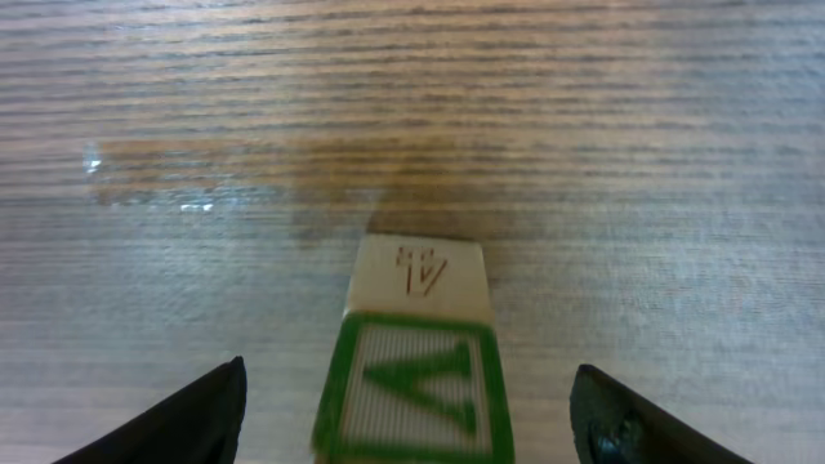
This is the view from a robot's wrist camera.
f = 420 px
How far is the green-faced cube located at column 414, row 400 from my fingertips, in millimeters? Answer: 30
